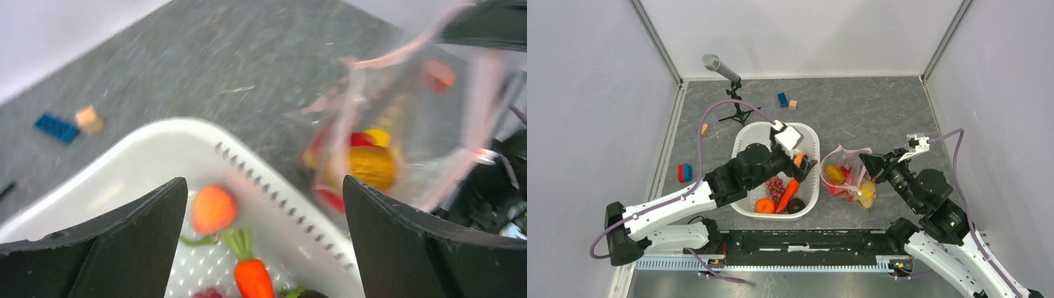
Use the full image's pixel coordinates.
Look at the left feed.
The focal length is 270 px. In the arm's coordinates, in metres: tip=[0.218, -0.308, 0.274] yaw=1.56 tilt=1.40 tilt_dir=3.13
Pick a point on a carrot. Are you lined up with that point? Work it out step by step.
Carrot: pixel (251, 280)
Where the gripper would land, going straight down: (265, 255)
Gap right in the picture ~ -0.015 m
Gap up in the picture ~ -0.035 m
Picture right, in the arm's axes = (cos(yaw), sin(yaw)) = (cos(1.56), sin(1.56)) = (0.011, 1.000)
Picture up, in the arm's axes = (-sin(yaw), cos(yaw)) = (-1.000, 0.011)
Move = gap right * picture right + gap up * picture up = -0.015 * (0.011, 1.000) + (-0.035) * (-1.000, 0.011) = (0.035, -0.015) m
Goal = tip + move = (0.218, -0.308) + (0.035, -0.015) = (0.253, -0.323) m
Distance to move = sqrt(0.035**2 + (-0.015)**2) = 0.038 m
Lined up (within 0.02 m)? 0.038 >= 0.02, so no
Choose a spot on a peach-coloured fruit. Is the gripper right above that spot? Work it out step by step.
Peach-coloured fruit: pixel (212, 209)
Where the gripper would land, going straight down: (265, 255)
Gap right in the picture ~ -0.067 m
Gap up in the picture ~ 0.049 m
Picture right, in the arm's axes = (cos(yaw), sin(yaw)) = (cos(1.56), sin(1.56)) = (0.011, 1.000)
Picture up, in the arm's axes = (-sin(yaw), cos(yaw)) = (-1.000, 0.011)
Move = gap right * picture right + gap up * picture up = -0.067 * (0.011, 1.000) + 0.049 * (-1.000, 0.011) = (-0.050, -0.066) m
Goal = tip + move = (0.218, -0.308) + (-0.050, -0.066) = (0.168, -0.374) m
Distance to move = sqrt((-0.050)**2 + (-0.066)**2) = 0.083 m
Lined up (within 0.02 m)? 0.083 >= 0.02, so no
